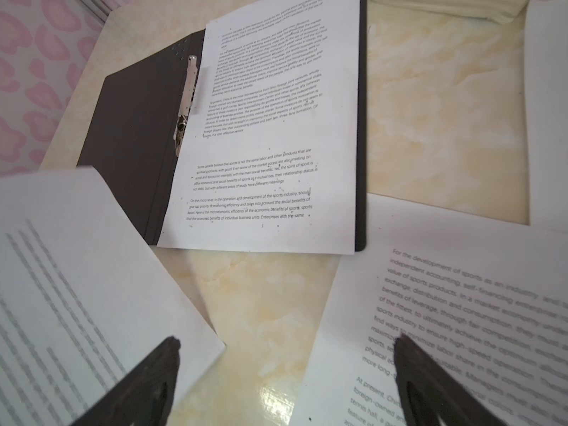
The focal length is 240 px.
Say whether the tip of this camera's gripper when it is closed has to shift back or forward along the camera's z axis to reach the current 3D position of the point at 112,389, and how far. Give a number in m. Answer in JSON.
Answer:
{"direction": "back", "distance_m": 0.027}

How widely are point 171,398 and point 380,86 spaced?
0.786ft

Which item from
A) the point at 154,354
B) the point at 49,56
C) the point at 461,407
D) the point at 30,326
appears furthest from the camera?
the point at 49,56

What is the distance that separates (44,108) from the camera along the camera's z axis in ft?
1.85

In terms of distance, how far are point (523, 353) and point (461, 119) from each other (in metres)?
0.14

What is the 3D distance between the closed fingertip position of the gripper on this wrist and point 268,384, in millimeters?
112

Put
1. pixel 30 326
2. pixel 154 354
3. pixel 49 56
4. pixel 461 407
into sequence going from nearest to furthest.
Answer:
1. pixel 461 407
2. pixel 154 354
3. pixel 30 326
4. pixel 49 56

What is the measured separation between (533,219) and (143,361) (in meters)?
0.21

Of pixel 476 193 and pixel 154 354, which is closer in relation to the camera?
pixel 154 354

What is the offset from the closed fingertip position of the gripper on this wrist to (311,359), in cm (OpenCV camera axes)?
(2.0, 4.8, 7.7)

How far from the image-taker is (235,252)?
226mm

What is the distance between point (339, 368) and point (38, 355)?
0.20 m

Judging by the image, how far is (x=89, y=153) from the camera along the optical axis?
412 millimetres

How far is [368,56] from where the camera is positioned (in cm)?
22.1

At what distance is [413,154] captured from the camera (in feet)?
0.59

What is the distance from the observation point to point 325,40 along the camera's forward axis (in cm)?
24.5

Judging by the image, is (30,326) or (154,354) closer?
(154,354)

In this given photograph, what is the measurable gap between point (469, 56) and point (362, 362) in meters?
0.22

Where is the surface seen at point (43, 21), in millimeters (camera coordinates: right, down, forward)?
(-545, -408, 545)

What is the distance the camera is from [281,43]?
0.899ft

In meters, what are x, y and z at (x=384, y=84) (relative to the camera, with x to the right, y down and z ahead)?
(0.086, -0.103, 0.206)

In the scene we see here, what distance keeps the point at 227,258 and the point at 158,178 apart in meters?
0.16

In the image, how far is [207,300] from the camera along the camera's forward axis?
225 millimetres

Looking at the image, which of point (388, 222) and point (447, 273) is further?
point (388, 222)

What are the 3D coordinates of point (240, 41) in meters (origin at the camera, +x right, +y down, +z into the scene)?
(-0.056, -0.206, 0.307)

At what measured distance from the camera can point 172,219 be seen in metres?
0.27

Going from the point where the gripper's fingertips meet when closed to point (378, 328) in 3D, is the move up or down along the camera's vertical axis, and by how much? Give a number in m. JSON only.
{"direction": "down", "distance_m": 0.021}
